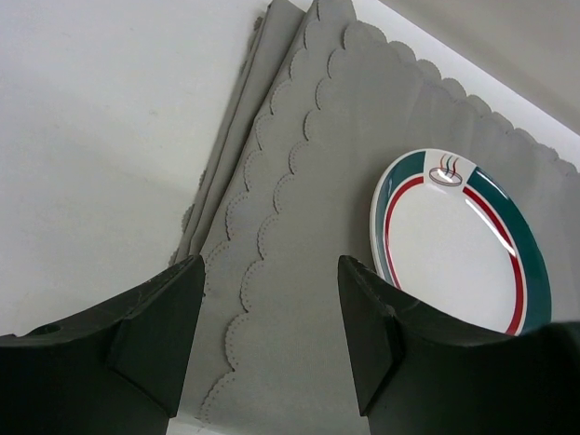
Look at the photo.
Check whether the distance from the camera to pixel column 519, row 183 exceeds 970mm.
no
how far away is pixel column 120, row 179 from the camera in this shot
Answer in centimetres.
23.6cm
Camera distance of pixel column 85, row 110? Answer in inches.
9.6in
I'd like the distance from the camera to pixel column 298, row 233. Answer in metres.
0.263m
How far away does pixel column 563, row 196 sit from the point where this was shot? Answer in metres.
0.425m
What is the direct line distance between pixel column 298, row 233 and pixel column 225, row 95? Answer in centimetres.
12.9cm
